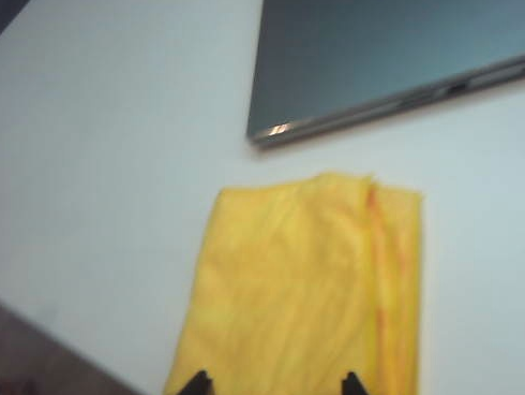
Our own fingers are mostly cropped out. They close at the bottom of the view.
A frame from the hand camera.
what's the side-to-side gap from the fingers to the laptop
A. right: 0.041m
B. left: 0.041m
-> A
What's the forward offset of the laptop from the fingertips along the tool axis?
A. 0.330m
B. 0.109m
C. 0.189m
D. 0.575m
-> A
